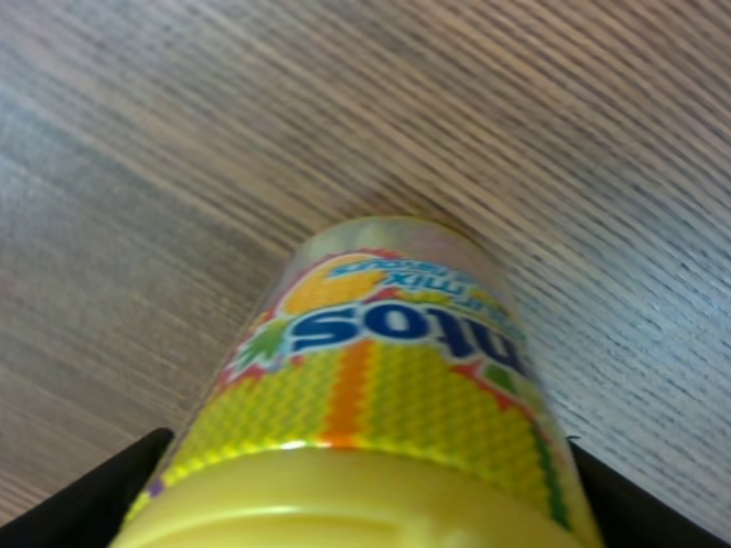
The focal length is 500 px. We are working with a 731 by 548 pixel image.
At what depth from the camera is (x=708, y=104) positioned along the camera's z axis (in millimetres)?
96

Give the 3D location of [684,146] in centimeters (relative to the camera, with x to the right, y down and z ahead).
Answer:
(6.4, -2.6, 10.0)

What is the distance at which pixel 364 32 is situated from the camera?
9.6 centimetres

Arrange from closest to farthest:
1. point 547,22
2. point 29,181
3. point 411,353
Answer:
point 411,353, point 547,22, point 29,181

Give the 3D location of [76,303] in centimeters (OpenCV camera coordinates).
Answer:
(-7.6, 0.8, 12.9)

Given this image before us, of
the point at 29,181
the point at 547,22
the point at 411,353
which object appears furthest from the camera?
the point at 29,181

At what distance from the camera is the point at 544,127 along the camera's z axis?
100 mm

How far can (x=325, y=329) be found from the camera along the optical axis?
0.234 ft

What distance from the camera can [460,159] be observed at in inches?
4.11

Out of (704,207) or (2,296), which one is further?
(2,296)

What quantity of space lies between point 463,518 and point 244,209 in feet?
0.27

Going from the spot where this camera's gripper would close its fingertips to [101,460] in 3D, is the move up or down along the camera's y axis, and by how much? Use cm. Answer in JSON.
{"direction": "down", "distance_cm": 2.5}

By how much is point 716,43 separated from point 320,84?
0.07 metres

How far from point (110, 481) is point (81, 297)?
2.88 inches

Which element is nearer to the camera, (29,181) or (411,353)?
(411,353)

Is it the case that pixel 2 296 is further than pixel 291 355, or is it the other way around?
pixel 2 296

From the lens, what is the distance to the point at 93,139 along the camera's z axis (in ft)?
0.36

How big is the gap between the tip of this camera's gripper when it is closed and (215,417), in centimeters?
3.8

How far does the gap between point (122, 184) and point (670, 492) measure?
6.51 inches

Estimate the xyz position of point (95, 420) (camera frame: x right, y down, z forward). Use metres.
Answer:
(-0.082, 0.044, 0.147)

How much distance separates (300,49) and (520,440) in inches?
3.22

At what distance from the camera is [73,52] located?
0.10 metres

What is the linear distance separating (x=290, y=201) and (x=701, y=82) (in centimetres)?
8.5

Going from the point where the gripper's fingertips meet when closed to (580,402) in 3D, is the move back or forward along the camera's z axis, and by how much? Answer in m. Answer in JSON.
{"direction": "forward", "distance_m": 0.033}

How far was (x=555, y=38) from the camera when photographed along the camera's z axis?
3.68 inches

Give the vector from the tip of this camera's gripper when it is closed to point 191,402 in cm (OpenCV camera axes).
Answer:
(-4.8, 0.2, 4.5)

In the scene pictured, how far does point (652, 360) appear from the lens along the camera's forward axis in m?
0.12
